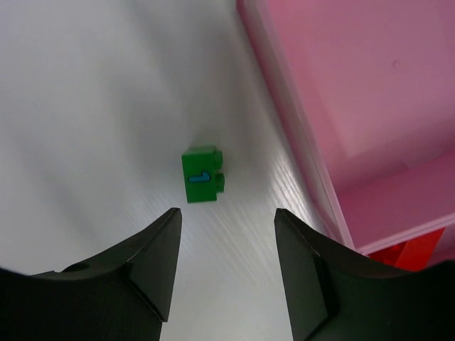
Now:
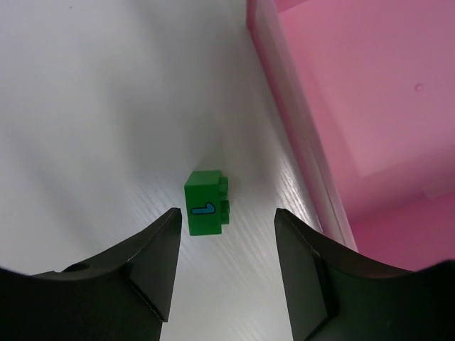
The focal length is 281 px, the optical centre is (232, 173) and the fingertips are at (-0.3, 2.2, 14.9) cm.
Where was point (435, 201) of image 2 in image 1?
[415, 170]
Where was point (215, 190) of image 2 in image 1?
[209, 159]
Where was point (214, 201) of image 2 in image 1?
[210, 169]
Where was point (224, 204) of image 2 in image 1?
[219, 175]
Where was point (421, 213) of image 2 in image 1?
[402, 182]
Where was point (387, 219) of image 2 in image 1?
[372, 192]
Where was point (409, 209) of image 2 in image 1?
[392, 180]
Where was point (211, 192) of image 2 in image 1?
[206, 161]
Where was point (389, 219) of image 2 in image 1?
[374, 191]
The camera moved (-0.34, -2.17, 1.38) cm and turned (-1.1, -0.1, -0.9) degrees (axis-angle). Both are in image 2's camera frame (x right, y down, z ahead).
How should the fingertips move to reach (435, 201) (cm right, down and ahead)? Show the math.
Match in image 1: (415, 170)
Lens distortion: small
Corrected for the turn = (415, 170) rotated by (1.1, 0.1, 0.9) degrees = (416, 167)
Parallax in y = 167 - 201 = -34 px
Pixels from centre = 167 - 173 = -6 px
Depth = (focal length * move down - pixels from centre * move ahead) / parallax = (281 * (-2.17) - (-6) * 1.38) / (-34) = (-609.77 - (-8.28)) / (-34) = -601.49 / (-34) = 17.7 cm
Right of the camera ≈ 13.0 cm
Down from the camera ≈ 1.8 cm
Offset = (right, down, depth) - fingertips = (13.0, 1.8, 17.7) - (-0.3, 2.2, 14.9) = (13.3, -0.4, 2.8) cm
If I closed now, would that point be between the fingertips? no
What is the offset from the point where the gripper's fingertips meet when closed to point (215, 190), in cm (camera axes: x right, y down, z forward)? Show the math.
Match in image 1: (209, 159)
Lens distortion: small
Corrected for the turn = (209, 159) rotated by (1.1, 0.1, 0.9) degrees = (210, 153)
Parallax in y = 153 - 190 = -37 px
Pixels from centre = 153 - 173 = -20 px
Depth = (focal length * move down - pixels from centre * move ahead) / parallax = (281 * (-2.17) - (-20) * 1.38) / (-37) = (-609.77 - (-27.6)) / (-37) = -582.17 / (-37) = 15.7 cm
Right of the camera = (x - centre x) * depth / focal length = (215 - 232) * 15.7 / 281 = -0.9 cm
Down from the camera = (y - centre y) * depth / focal length = (190 - 173) * 15.7 / 281 = 0.9 cm
Offset = (right, down, depth) - fingertips = (-0.9, 0.9, 15.7) - (-0.3, 2.2, 14.9) = (-0.6, -1.3, 0.8) cm
If I closed now, would that point be between the fingertips? maybe
